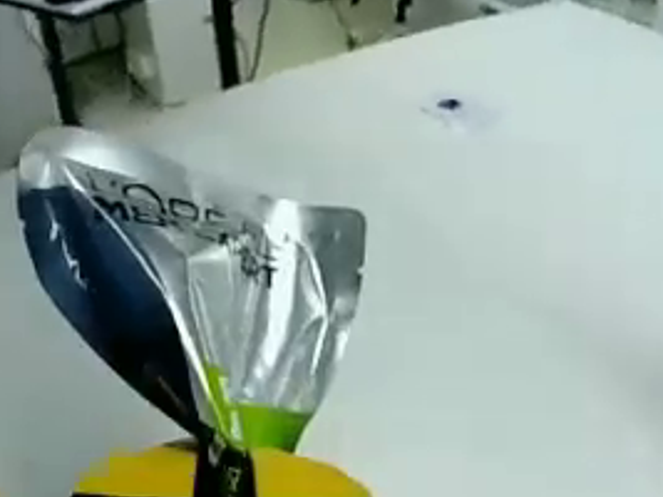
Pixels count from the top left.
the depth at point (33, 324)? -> ~28.4 cm.
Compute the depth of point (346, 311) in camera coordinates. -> ~13.1 cm.
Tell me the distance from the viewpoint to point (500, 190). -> ~40.4 cm.
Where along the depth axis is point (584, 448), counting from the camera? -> ~23.4 cm.
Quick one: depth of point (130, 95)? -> ~205.4 cm.
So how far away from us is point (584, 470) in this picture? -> ~22.4 cm.
